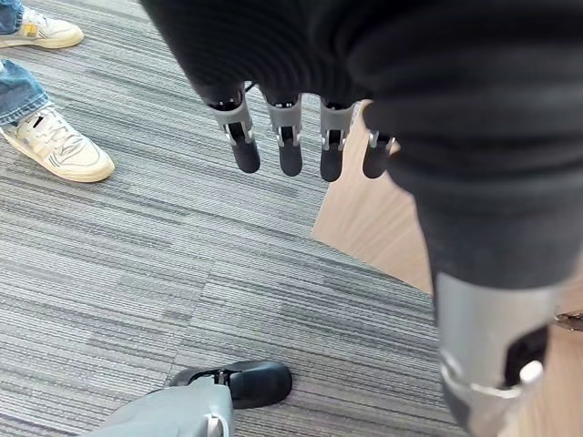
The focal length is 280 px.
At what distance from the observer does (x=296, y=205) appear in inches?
23.19

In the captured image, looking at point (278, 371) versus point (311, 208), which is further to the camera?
point (311, 208)

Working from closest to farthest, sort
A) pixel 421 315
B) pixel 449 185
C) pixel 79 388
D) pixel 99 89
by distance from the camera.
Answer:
pixel 449 185
pixel 79 388
pixel 421 315
pixel 99 89

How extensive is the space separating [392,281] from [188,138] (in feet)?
1.728

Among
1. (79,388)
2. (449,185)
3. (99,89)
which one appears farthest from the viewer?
(99,89)

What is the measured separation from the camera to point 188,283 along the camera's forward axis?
487 mm

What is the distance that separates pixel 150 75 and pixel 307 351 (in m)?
0.746

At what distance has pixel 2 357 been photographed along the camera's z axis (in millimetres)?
407

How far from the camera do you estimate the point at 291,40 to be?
0.209ft

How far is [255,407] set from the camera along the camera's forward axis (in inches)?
16.51

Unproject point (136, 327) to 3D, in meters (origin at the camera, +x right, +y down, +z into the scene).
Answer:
(-0.252, 0.142, 0.447)

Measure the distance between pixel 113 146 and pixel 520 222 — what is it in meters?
0.722

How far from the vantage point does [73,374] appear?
0.411 m

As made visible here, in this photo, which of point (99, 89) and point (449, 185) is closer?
point (449, 185)

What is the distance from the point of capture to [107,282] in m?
0.471

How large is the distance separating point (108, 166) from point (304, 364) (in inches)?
20.14

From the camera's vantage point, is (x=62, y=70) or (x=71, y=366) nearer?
(x=71, y=366)

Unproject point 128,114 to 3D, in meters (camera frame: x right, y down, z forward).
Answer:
(-0.383, -0.276, 0.649)

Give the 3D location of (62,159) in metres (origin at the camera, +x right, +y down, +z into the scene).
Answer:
(-0.423, -0.137, 0.515)

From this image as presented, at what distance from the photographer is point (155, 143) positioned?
0.621 metres

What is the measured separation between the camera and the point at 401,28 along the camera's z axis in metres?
0.048

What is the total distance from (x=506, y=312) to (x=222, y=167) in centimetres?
61.1

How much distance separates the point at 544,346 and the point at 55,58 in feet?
3.351
